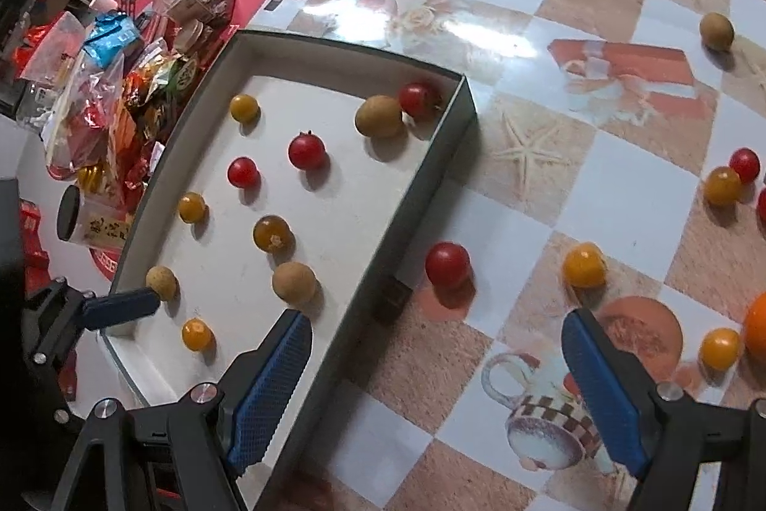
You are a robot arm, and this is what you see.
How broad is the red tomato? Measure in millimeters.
22 millimetres
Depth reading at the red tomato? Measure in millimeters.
182 millimetres
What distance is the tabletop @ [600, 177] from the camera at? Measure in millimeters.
190 millimetres
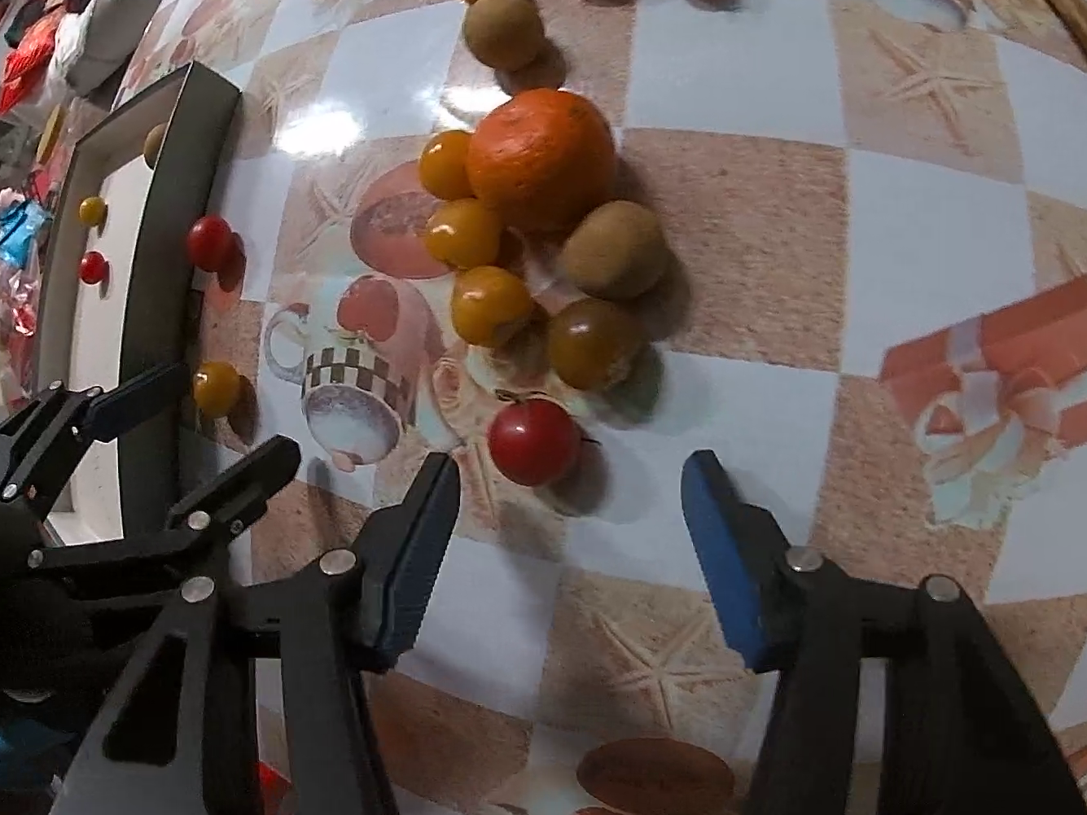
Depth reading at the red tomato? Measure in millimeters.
117 millimetres
